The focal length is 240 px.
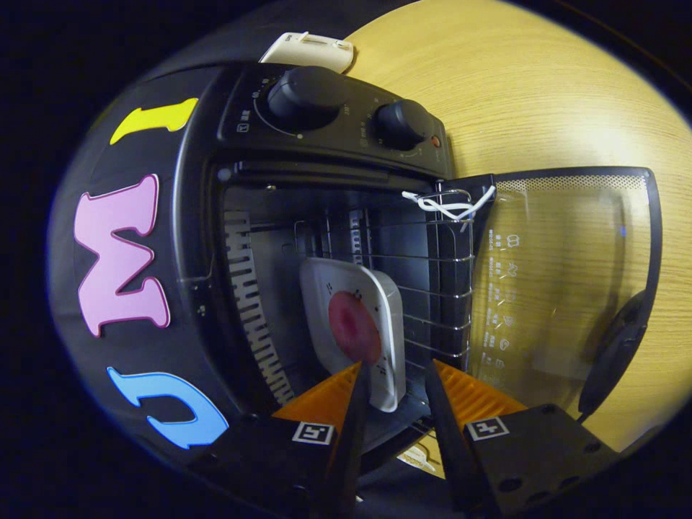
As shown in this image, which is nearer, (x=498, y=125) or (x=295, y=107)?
(x=295, y=107)

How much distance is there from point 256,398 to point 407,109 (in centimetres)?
19.4

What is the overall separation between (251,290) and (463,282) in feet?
0.494

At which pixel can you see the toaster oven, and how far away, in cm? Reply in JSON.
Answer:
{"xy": [332, 137], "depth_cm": 9.8}

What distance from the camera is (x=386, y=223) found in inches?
8.10

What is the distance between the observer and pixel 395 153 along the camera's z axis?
12.1 cm

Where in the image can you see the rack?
(433, 288)

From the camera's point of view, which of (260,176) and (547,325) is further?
(547,325)

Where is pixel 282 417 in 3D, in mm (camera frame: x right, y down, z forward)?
(-34, 79, 81)

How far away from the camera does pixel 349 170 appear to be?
0.112 meters

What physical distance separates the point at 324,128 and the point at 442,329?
6.77 inches

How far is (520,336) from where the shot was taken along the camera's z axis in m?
0.148

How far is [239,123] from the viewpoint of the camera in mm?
75

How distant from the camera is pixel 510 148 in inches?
5.08

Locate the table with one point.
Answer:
[541, 94]

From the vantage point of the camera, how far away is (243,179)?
86 mm

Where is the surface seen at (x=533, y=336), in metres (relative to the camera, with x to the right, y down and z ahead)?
(0.149, 0.073, 0.138)

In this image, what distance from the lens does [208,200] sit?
0.259 feet

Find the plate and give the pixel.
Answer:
(354, 328)

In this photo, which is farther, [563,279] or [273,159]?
[563,279]

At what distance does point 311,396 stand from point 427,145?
7.42 inches
